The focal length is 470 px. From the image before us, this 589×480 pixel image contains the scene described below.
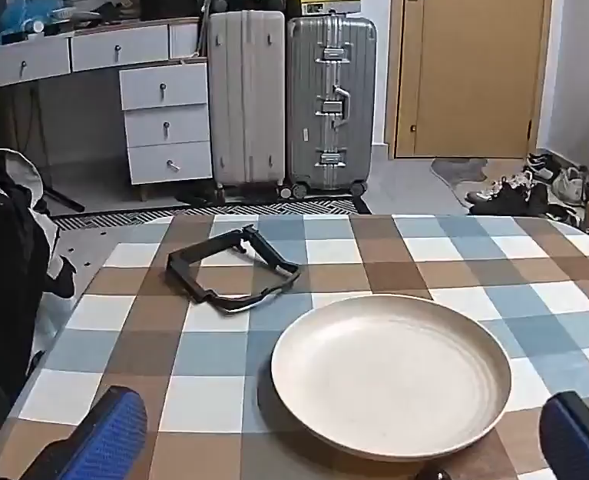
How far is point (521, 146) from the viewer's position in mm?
2512

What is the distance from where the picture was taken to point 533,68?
2294 mm

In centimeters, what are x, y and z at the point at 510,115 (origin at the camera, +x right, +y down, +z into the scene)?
(120.6, -71.9, 241.3)

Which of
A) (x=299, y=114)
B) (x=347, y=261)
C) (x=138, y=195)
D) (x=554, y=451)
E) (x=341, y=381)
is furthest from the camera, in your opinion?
(x=138, y=195)

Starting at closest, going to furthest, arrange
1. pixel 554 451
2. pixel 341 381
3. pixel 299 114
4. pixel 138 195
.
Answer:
pixel 554 451 < pixel 341 381 < pixel 299 114 < pixel 138 195

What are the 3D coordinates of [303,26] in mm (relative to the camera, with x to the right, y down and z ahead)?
(21, -807, 1666)

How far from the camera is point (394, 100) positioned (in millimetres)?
2327

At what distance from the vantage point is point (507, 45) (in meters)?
2.231

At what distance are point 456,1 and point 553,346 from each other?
2236 millimetres

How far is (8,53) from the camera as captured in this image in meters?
1.531

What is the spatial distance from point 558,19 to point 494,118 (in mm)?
723

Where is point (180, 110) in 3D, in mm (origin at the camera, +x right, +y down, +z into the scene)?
(-452, -503, 1763)

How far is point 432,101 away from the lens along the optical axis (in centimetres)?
235.1

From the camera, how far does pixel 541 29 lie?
7.194ft

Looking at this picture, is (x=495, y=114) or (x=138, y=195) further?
(x=495, y=114)

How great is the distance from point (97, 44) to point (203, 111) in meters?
0.511

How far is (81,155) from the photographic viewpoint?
2229 millimetres

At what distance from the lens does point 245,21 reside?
163.0 cm

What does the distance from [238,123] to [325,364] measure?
1.533m

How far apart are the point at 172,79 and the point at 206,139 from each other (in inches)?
10.91

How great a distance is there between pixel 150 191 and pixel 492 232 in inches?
63.99

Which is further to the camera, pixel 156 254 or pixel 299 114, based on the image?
pixel 299 114

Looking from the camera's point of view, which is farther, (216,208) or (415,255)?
(216,208)
